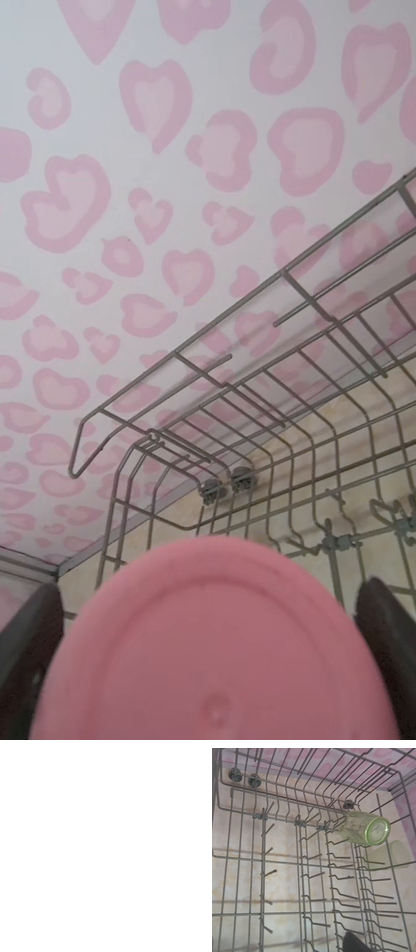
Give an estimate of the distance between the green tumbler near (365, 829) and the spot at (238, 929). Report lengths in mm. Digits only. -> 355
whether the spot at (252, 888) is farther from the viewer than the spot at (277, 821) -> no
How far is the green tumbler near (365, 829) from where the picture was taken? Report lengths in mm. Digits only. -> 381
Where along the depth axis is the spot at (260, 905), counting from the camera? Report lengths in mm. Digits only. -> 308
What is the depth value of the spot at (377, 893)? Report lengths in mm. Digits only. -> 543
